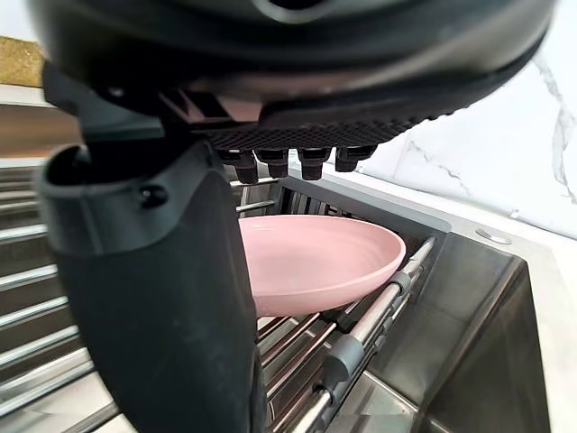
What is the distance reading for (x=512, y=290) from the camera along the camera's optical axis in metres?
0.22

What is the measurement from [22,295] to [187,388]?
0.21 meters

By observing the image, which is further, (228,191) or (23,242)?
(23,242)

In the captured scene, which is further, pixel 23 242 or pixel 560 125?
pixel 560 125

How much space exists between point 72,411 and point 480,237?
1.079 feet

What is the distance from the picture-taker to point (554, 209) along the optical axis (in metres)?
0.32

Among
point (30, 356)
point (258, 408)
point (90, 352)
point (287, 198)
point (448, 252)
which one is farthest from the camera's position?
point (287, 198)

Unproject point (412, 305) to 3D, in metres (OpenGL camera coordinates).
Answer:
(0.118, -0.083, -0.272)

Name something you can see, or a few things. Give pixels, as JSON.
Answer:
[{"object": "plate", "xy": [316, 262]}]

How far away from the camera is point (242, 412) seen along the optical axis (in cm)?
6.4

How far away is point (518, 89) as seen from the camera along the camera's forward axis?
0.32 meters

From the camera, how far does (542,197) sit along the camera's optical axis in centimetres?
32.3

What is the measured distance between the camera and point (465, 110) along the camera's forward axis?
34.9 cm

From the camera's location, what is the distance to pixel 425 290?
0.855 feet

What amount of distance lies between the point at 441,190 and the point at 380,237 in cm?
21.4

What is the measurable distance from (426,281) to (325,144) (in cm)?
22.2

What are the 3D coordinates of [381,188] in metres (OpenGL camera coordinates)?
(0.122, 0.045, -0.378)

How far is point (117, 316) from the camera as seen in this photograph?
4.9cm
